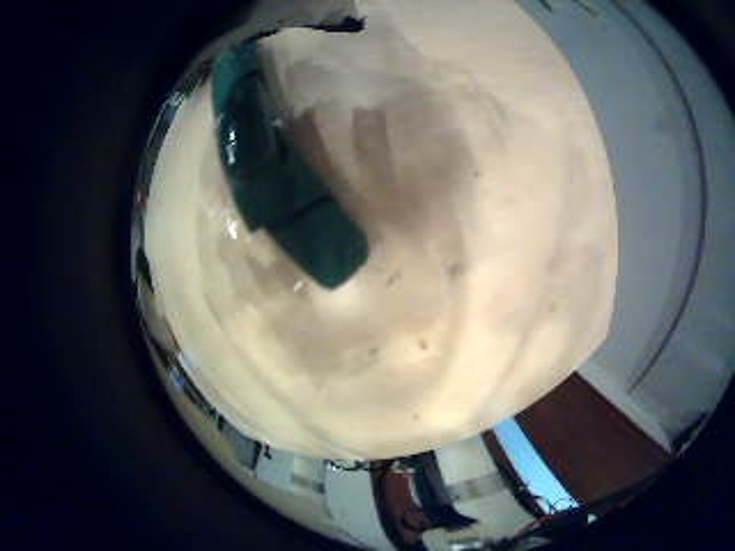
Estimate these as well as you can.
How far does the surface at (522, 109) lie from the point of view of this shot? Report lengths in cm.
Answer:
9.6 centimetres
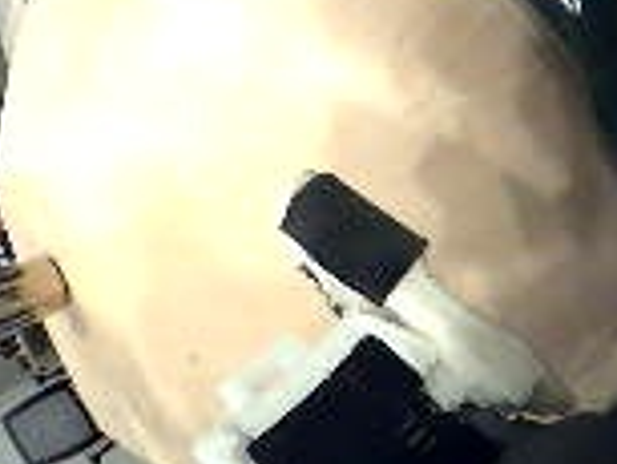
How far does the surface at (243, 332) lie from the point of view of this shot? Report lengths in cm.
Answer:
22.6 centimetres
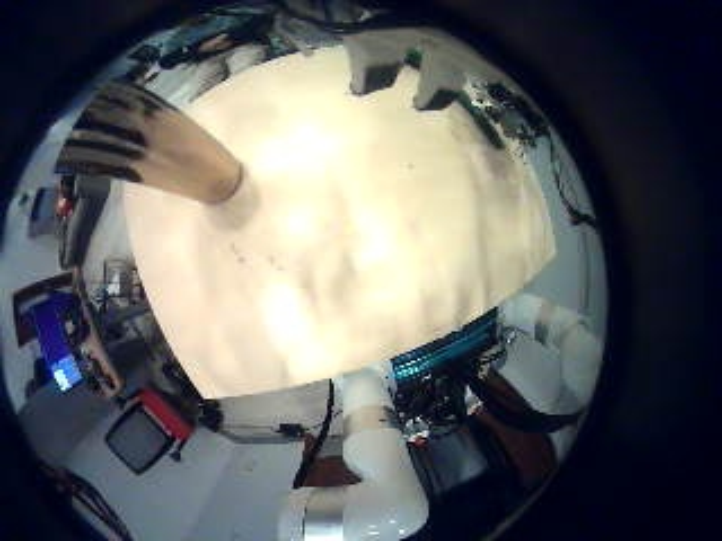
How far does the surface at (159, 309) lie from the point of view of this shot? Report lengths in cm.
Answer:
35.1 centimetres
